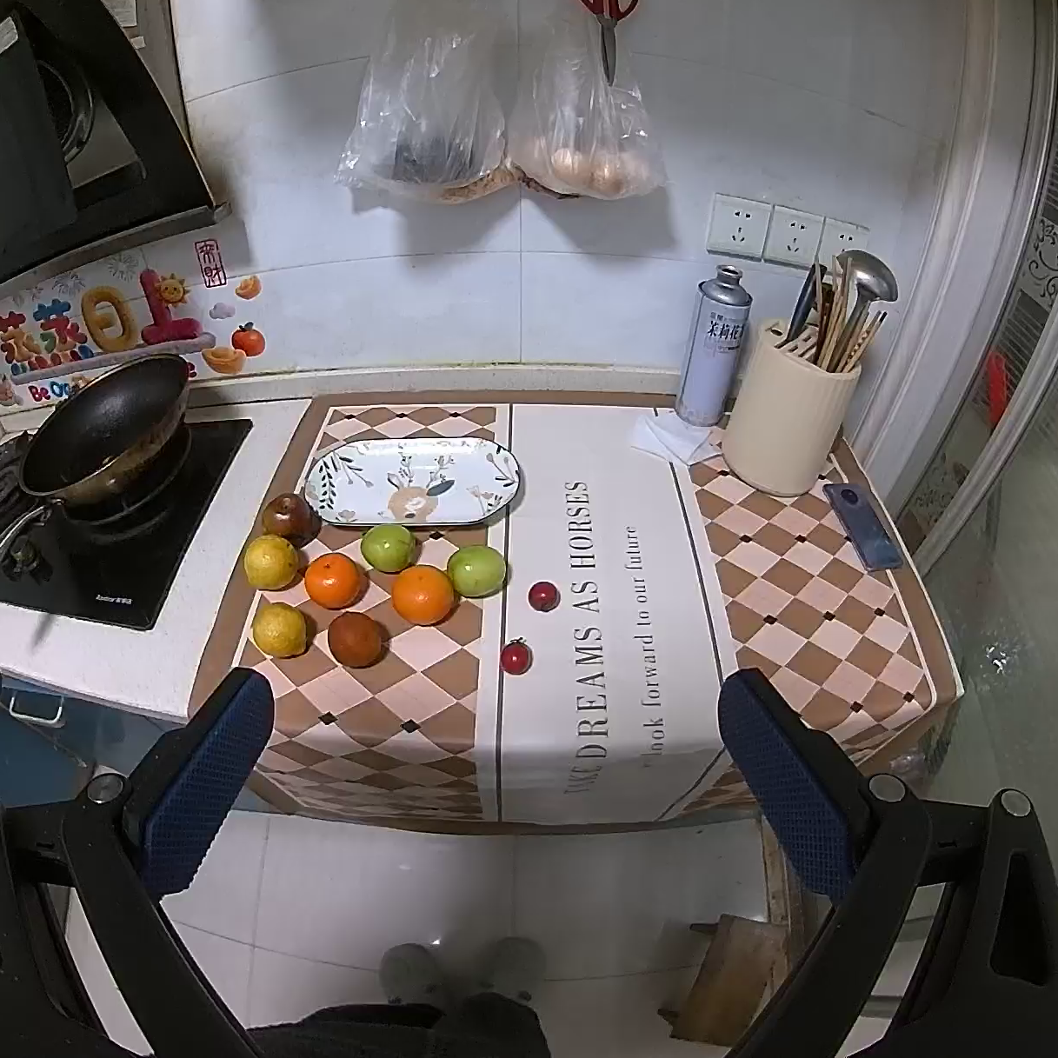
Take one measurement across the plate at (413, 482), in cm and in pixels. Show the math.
Physical span ≈ 27.8 cm
Opposite edges: (303, 482), (520, 482)
Span in pixels = 520 - 303 = 217 px
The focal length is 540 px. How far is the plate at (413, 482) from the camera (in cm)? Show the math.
Depth = focal length × physical span / span in pixels = 540 × 27.8 / 217 = 69.2 cm
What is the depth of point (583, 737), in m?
0.460
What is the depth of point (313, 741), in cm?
47.0
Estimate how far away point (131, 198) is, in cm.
48.6
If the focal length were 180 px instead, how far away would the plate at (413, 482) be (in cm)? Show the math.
Depth = focal length × physical span / span in pixels = 180 × 27.8 / 217 = 23.1 cm
